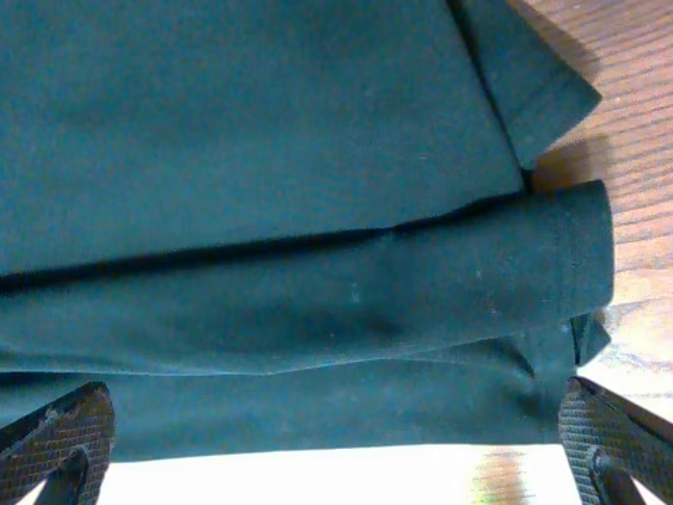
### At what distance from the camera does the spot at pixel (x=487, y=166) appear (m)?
The camera is 0.18 m from the spot at pixel (x=487, y=166).

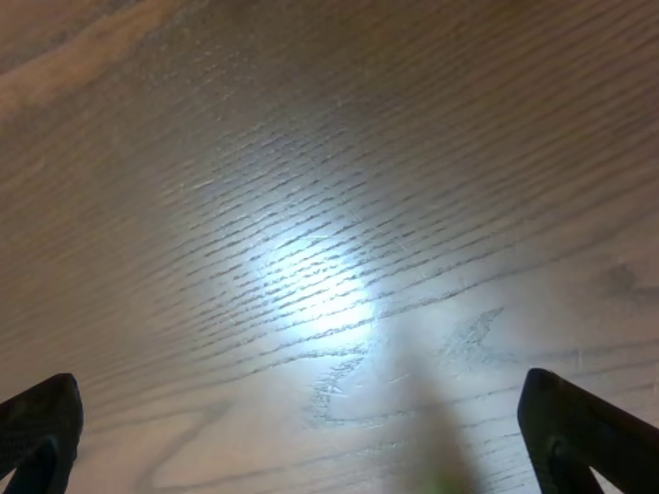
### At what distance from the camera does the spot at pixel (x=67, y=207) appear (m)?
The camera is 0.20 m from the spot at pixel (x=67, y=207).

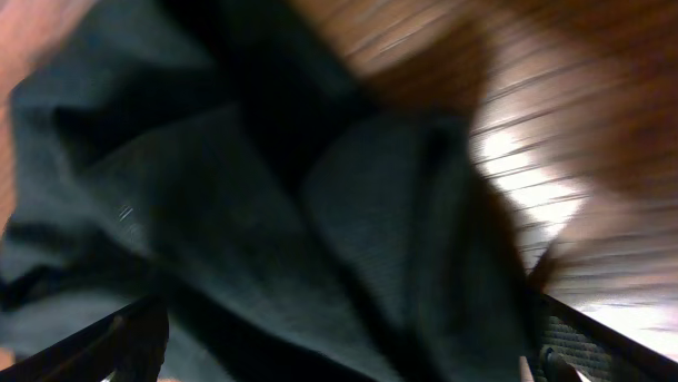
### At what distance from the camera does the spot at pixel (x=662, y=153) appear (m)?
The camera is 0.06 m from the spot at pixel (x=662, y=153).

